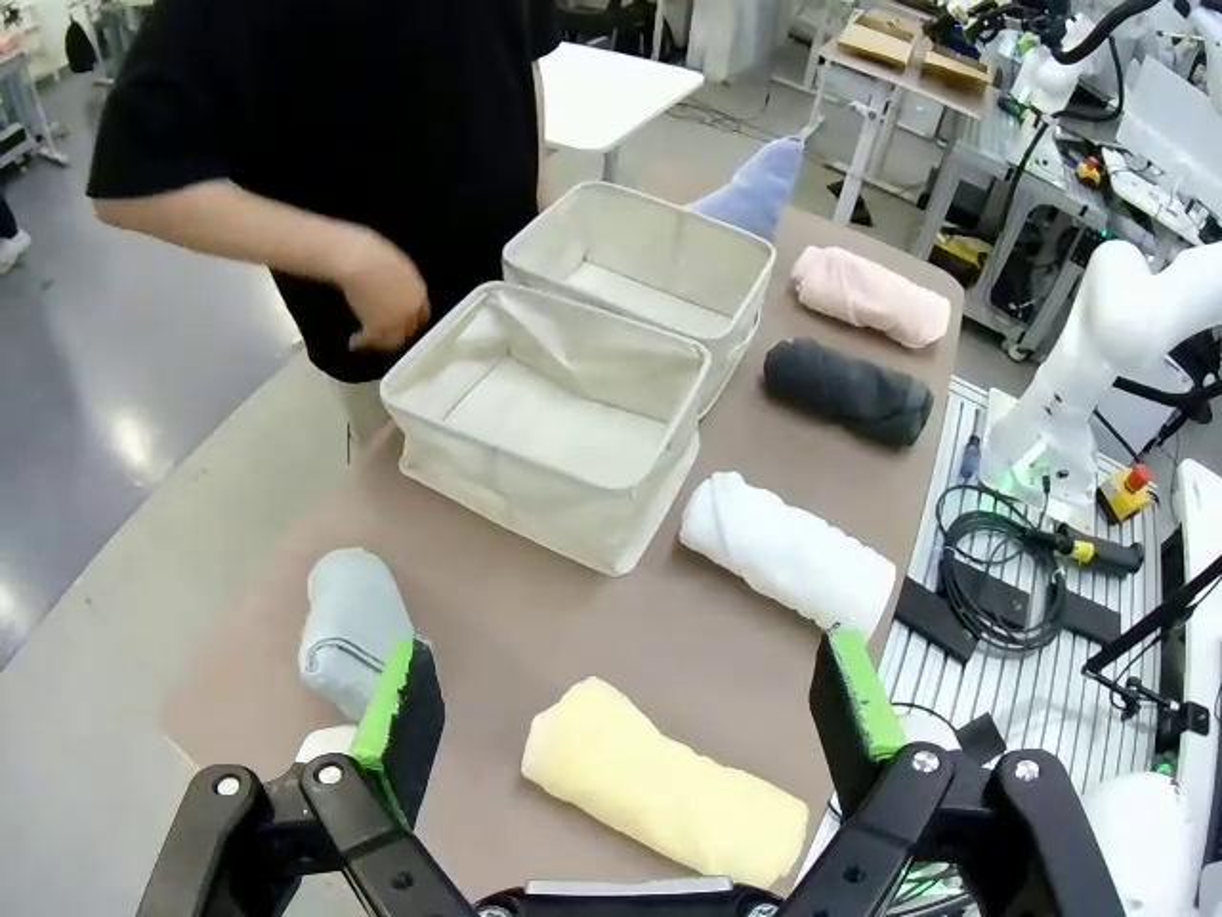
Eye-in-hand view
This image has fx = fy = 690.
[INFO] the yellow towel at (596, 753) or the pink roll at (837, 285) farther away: pink roll
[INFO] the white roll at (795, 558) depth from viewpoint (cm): 62.6
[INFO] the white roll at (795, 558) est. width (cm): 9.1
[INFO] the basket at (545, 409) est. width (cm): 31.9
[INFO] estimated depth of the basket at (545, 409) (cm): 79.2
